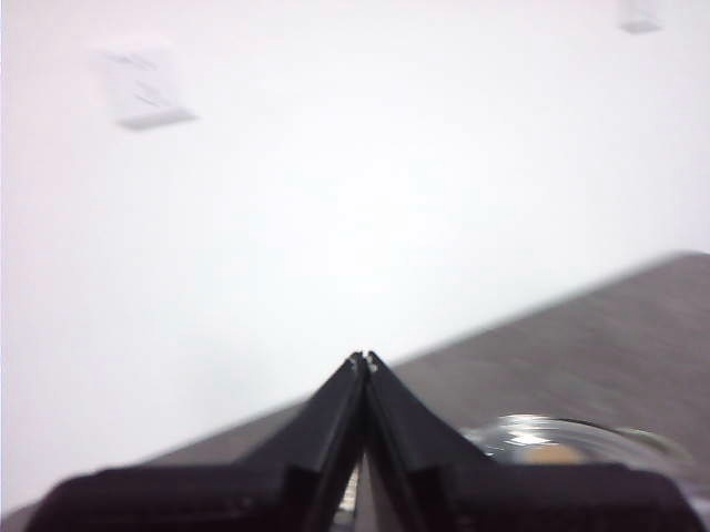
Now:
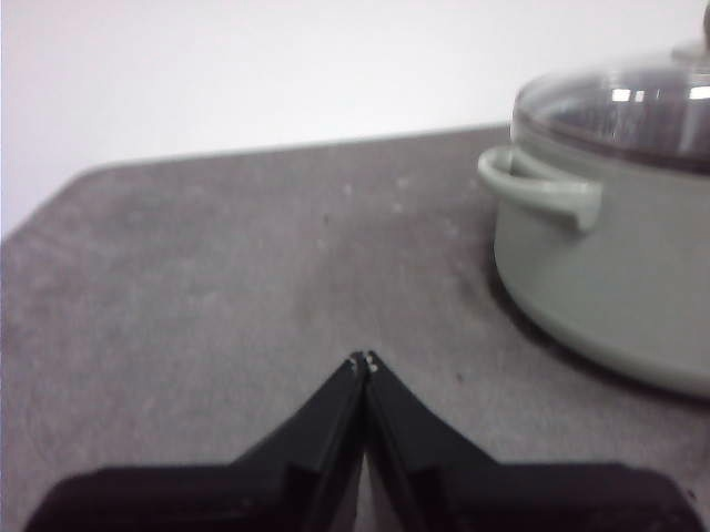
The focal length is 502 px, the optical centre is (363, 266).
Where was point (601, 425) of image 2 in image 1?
out of view
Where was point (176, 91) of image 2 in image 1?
[71, 432]
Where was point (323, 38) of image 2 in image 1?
[209, 350]
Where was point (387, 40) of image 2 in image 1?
[267, 337]
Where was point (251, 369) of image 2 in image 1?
out of view
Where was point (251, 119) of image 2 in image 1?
[150, 433]
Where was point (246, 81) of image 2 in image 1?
[141, 404]
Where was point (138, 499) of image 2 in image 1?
on the gripper
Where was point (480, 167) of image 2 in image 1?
out of view
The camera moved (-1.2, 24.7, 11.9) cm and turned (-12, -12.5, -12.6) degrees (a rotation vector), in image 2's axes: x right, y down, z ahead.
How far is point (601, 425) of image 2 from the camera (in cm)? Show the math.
Match in image 1: out of view, so can't triangulate
Depth ≈ 26.8 cm
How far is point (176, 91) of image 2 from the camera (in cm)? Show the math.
Match in image 1: (71, 432)
Lens distortion: small
Without the rotation = (71, 432) rotated by (12, 12.5, 12.6) degrees = (195, 265)
Disparity in y = 265 - 91 = 174 px
Pixels from centre = 265 - 266 = -1 px
Depth = (focal length × move down - pixels from centre × move ahead) / disparity = (502 × 24.7 - (-1) × 11.9) / 174 = (12399.4 - (-11.9)) / 174 = 12411.3 / 174 = 71.3 cm
